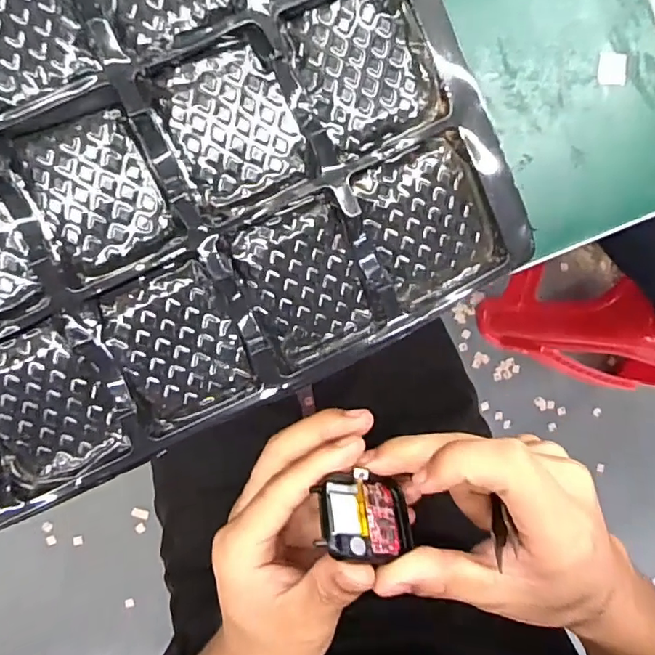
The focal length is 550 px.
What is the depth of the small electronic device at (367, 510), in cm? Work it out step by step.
Edge pixels: (315, 543), (412, 543)
Actual size ≈ 4.3 cm
Size in pixels = 412 − 315 = 97 px
Depth = focal length × actual size ÷ size in pixels = 550 × 4.3 ÷ 97 = 24.4 cm
